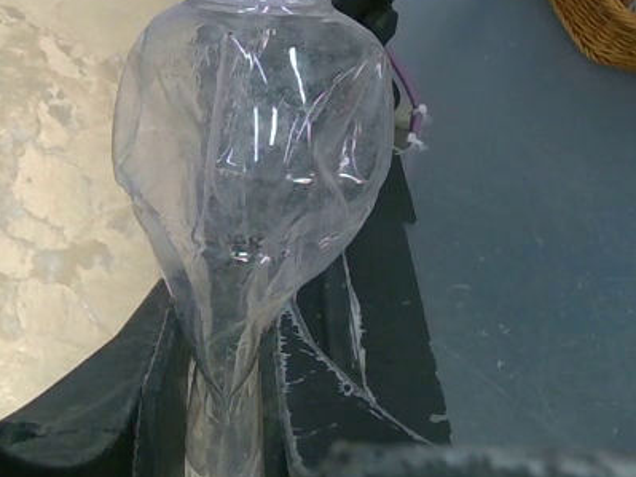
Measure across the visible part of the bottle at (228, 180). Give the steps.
True size ≈ 4.9 cm
Opposite edges: (117, 180), (383, 180)
Size in pixels = 383 - 117 = 266 px
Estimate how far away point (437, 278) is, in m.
0.477
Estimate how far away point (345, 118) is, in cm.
11.7
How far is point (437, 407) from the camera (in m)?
0.411
